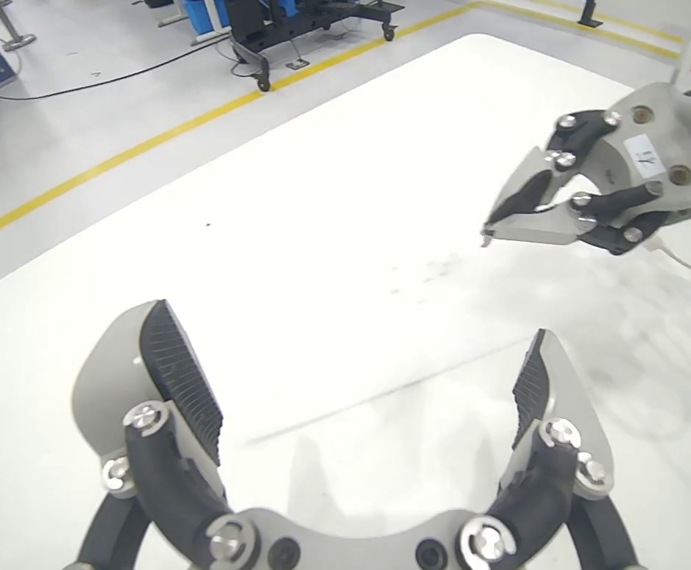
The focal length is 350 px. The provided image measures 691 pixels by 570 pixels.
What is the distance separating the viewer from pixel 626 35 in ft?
7.452

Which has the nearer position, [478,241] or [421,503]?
[421,503]

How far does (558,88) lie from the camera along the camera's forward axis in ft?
1.571

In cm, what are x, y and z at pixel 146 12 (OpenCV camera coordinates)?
(-181.5, -248.4, 329.4)

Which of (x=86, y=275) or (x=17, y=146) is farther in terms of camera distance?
(x=17, y=146)

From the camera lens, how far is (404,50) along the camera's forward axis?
2.277m

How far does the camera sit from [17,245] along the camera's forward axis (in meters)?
1.493

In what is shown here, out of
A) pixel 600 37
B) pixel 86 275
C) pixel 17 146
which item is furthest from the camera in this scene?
pixel 600 37

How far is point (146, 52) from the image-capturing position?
2660 mm

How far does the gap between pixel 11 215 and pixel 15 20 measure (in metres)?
3.937

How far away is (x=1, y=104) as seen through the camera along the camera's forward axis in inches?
93.64

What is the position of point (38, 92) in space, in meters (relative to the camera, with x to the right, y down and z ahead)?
(-2.107, -1.321, 2.434)

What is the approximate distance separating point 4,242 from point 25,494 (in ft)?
6.016

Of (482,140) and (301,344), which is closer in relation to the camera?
(301,344)

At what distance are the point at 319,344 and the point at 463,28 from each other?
295.3 cm

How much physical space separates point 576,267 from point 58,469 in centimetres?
42.6

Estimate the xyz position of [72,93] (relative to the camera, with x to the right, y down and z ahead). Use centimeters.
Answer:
(-178.8, -125.4, 234.7)

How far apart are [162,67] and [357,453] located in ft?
9.831

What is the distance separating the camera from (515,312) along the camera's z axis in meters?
0.272

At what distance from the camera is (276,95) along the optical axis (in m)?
2.047

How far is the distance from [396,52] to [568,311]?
8.200ft

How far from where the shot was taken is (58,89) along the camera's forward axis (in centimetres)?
242.5

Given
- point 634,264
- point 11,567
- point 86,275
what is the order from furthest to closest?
point 86,275 → point 634,264 → point 11,567
